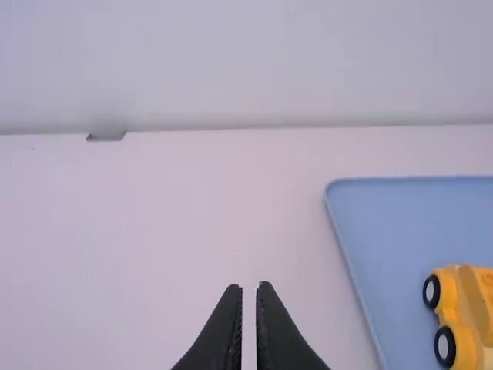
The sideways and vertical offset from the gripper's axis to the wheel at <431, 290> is 15.9 centimetres right and 12.0 centimetres down.
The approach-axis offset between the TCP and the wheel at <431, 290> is 12.6 centimetres.
